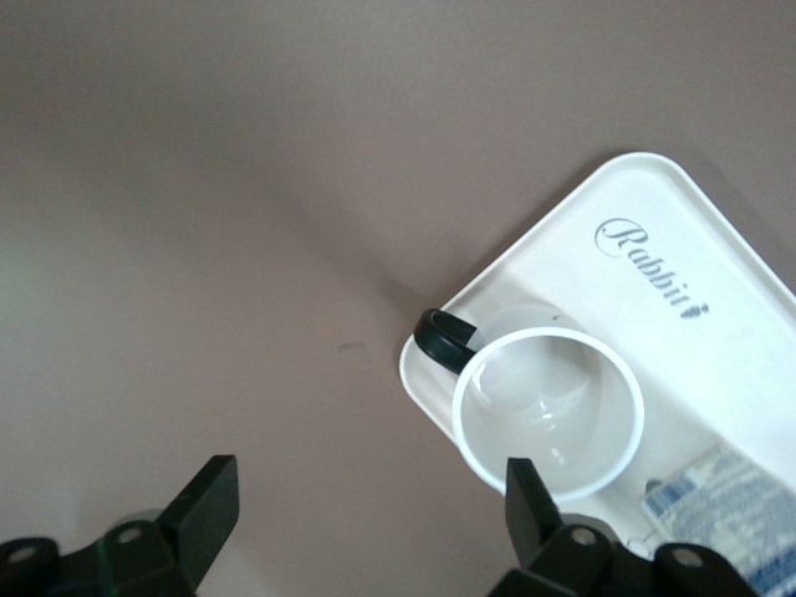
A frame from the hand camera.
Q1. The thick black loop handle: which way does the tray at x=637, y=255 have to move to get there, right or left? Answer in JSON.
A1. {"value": "left"}

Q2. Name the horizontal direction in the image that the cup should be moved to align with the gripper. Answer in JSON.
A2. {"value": "left"}

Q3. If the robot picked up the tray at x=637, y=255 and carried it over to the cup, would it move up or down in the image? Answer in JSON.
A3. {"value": "down"}

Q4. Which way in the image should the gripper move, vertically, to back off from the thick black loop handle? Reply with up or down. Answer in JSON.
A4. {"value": "down"}

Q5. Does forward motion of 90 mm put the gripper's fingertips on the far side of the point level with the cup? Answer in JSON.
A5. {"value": false}

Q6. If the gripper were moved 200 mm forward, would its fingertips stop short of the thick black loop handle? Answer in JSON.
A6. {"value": false}

